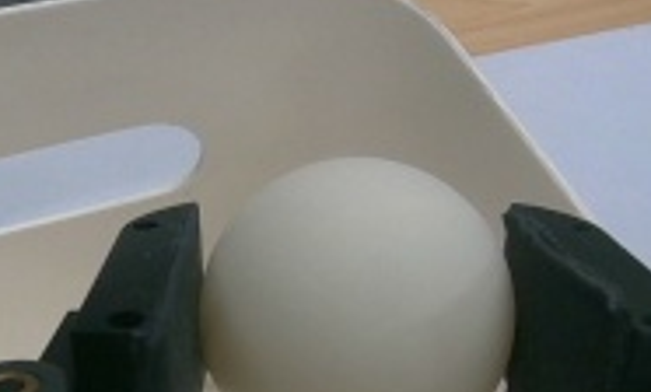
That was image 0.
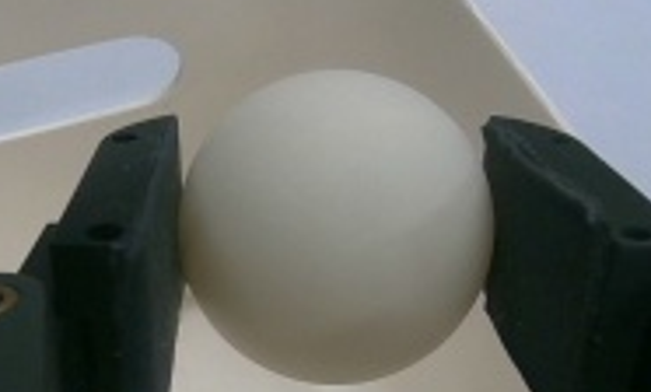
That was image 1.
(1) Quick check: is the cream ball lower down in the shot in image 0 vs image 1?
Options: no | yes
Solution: yes
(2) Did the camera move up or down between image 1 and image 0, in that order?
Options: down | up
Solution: up
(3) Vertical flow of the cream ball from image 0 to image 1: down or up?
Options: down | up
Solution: up
